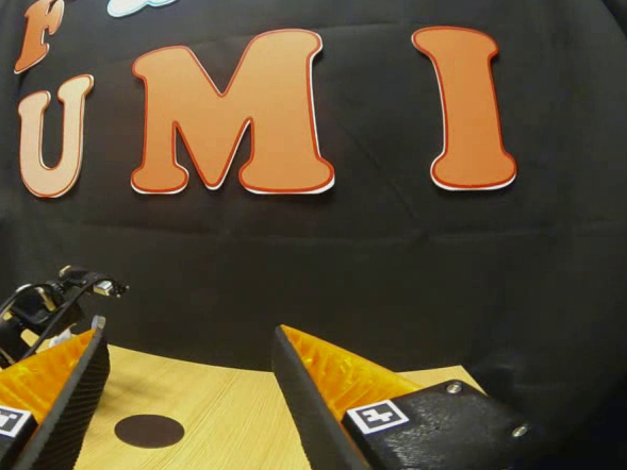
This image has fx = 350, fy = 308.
Operator: between the spot at pixel (231, 269) and the coaster at pixel (150, 432) which is further from camera
Robot: the spot at pixel (231, 269)
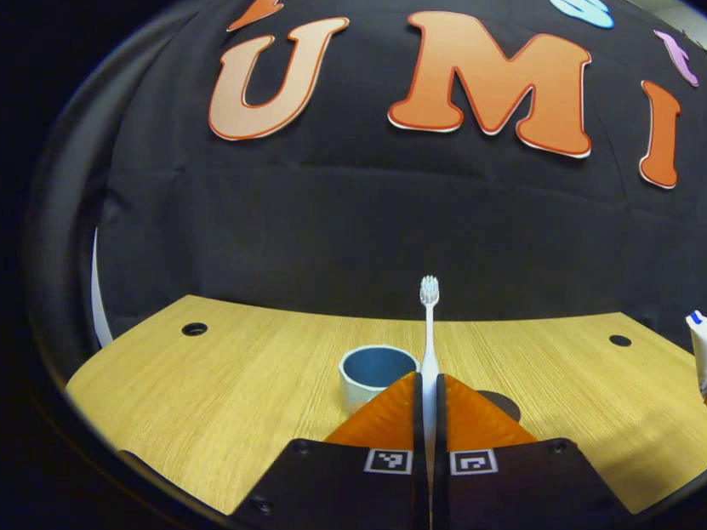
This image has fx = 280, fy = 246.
Operator: between the spot at pixel (471, 176) and the coaster at pixel (504, 403) which is further from camera
Robot: the spot at pixel (471, 176)
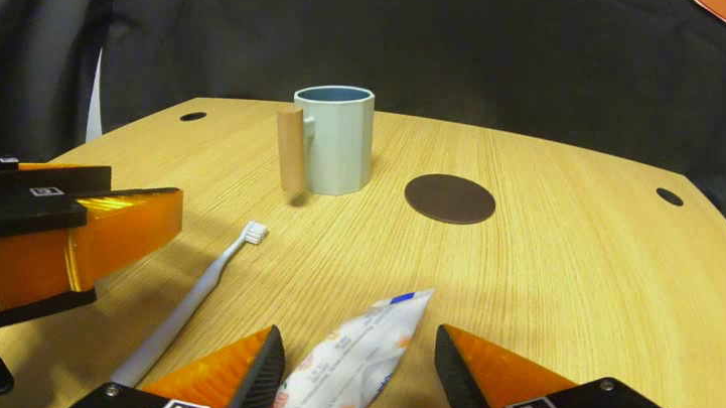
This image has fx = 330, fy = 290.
Operator: between the white toothpaste tube at pixel (336, 383) and the dark round coaster at pixel (449, 198) which is further from camera
Robot: the dark round coaster
